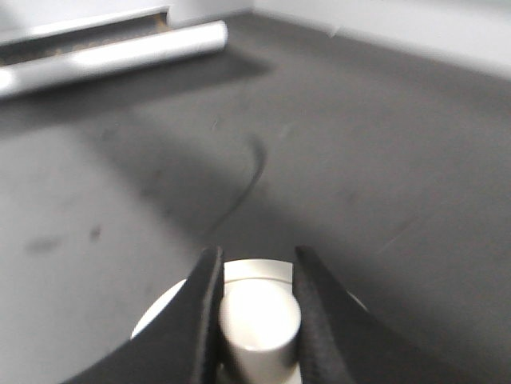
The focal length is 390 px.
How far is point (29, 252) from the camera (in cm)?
29.7
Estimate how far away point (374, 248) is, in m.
0.305
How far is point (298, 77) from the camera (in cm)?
60.2
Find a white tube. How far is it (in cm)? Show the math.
Position in the image: (27, 76)
Opposite edges: (109, 44), (115, 72)
Span in pixels = √((115 - 109)² + (72 - 44)²) = 29 px
Physical span ≈ 4.0 cm
Depth = focal length · physical span / span in pixels = 390 · 4.0 / 29 = 53.8 cm
